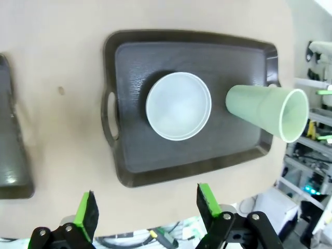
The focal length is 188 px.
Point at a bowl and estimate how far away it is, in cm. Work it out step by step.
Pixel: (179, 106)
Opposite edges: (178, 72), (178, 141)
Size in pixels = 141 − 72 = 69 px
True size ≈ 11.6 cm
Depth = focal length × true size ÷ size in pixels = 188 × 11.6 ÷ 69 = 31.6 cm
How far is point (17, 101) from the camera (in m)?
0.269
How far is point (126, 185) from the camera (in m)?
0.348
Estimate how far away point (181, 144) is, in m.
0.385
